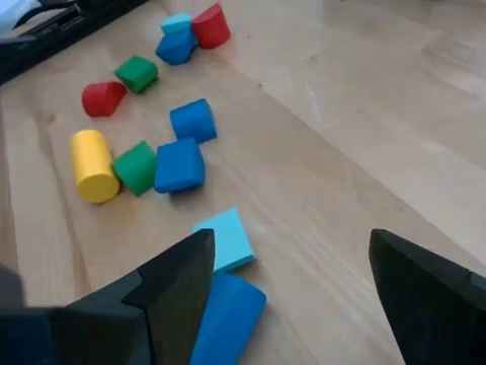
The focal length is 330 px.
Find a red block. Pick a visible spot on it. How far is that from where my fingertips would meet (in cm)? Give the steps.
Where the fingertips would meet: at (293, 239), depth ~ 10.9 cm
Red block: at (211, 29), depth ~ 33.1 cm
Ahead = object depth - fingertip depth = 33.1 - 10.9 = 22.2 cm
Right of the fingertips ~ -6.2 cm
Down from the fingertips ~ -17.4 cm
Straight-line distance = sqrt(ahead**2 + right**2 + down**2) = sqrt(22.2**2 + (-6.2)**2 + (-17.4)**2) = 28.9 cm
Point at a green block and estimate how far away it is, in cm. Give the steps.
Pixel: (136, 72)
Opposite edges: (125, 85), (149, 61)
Span in the image = sqrt((149 - 125)**2 + (85 - 61)**2) = 34 px
Physical span ~ 3.3 cm
Distance from the camera = focal length * physical span / span in the image = 330 * 3.3 / 34 = 32.0 cm
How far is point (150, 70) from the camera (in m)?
0.320
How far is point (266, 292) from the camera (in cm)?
18.1
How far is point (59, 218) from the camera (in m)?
0.260
